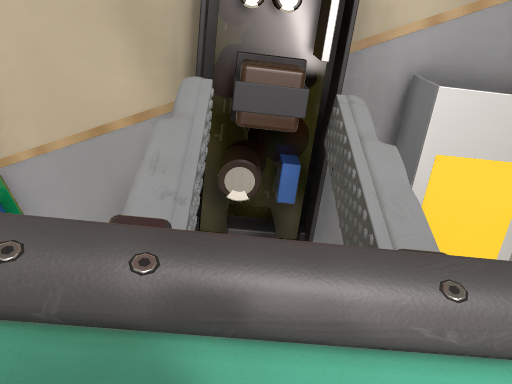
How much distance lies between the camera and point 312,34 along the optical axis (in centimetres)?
18.5

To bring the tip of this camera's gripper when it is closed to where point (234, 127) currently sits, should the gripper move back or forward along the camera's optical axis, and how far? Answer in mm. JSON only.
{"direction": "forward", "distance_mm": 36}

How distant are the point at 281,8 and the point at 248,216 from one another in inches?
3.65

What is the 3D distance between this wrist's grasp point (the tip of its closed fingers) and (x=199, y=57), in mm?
38

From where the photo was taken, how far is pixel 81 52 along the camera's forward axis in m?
0.19

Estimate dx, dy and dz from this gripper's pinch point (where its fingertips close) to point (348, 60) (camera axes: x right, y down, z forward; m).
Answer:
(0.034, -0.027, 0.034)

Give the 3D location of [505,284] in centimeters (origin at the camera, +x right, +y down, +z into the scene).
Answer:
(4.3, 1.6, 7.9)

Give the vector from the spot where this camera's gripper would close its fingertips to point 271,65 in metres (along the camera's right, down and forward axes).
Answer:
(0.001, -0.019, 0.011)

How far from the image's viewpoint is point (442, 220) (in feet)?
0.64

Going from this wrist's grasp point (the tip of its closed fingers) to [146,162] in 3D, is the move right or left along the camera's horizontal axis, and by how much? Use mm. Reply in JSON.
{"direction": "left", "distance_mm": 32}

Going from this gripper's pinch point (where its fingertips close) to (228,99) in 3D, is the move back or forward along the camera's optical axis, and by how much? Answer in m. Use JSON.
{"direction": "forward", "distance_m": 0.031}

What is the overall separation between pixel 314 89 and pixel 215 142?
0.05m

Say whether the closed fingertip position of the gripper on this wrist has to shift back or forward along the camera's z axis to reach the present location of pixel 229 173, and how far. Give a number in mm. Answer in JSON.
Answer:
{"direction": "forward", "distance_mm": 23}

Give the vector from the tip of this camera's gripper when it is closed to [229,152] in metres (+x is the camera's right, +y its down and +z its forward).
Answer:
(-0.016, 0.011, 0.033)

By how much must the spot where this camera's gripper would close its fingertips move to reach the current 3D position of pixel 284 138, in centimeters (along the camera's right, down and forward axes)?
(0.7, 0.5, 3.9)

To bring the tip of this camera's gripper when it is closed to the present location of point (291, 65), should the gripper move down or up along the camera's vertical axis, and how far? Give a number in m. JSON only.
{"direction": "up", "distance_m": 0.021}

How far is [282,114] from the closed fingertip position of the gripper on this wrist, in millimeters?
14

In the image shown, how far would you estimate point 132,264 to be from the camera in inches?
2.83

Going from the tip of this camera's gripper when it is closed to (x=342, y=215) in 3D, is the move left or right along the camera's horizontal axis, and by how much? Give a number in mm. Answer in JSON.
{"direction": "right", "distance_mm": 20}

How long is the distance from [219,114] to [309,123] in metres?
0.04
